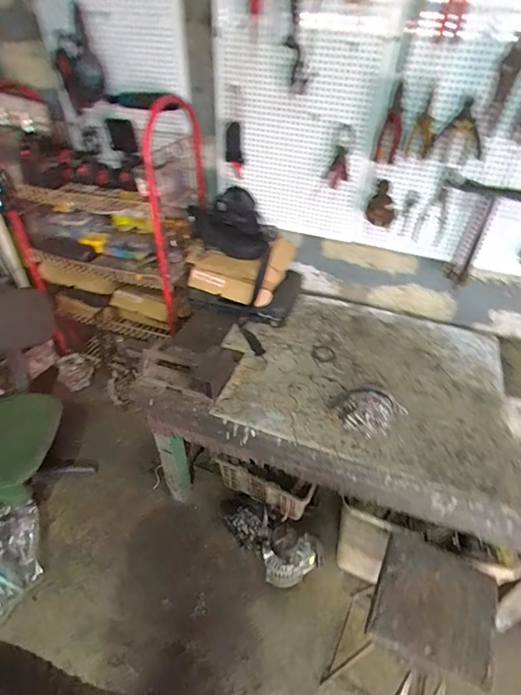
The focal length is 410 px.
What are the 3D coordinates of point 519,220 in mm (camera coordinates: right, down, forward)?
(751, -368, 1195)

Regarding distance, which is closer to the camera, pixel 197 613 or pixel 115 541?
pixel 197 613

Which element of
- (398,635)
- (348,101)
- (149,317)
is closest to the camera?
(398,635)

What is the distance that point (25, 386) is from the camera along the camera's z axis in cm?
184.1

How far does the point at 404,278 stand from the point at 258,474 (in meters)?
0.89

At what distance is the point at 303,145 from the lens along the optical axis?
1305 millimetres

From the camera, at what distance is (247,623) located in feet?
4.28

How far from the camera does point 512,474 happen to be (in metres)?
1.09

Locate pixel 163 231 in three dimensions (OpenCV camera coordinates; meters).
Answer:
(-0.343, -0.411, 1.463)

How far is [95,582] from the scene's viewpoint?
1.40 meters

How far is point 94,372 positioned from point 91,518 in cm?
74.1

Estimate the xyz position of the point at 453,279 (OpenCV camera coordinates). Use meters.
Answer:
(0.630, -0.221, 1.345)

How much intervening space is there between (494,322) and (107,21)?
1.50 metres

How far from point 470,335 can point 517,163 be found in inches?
23.47

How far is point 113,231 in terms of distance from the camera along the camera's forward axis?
171.1 cm

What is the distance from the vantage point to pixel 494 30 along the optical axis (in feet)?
3.25

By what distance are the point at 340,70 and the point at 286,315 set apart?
764mm

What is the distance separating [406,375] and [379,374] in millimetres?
87

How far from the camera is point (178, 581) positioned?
140.8cm

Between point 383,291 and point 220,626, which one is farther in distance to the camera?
point 383,291

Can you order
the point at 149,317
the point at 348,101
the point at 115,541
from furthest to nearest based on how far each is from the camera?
the point at 149,317, the point at 115,541, the point at 348,101

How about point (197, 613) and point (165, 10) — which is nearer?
point (165, 10)

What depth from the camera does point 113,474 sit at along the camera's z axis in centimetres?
174.3
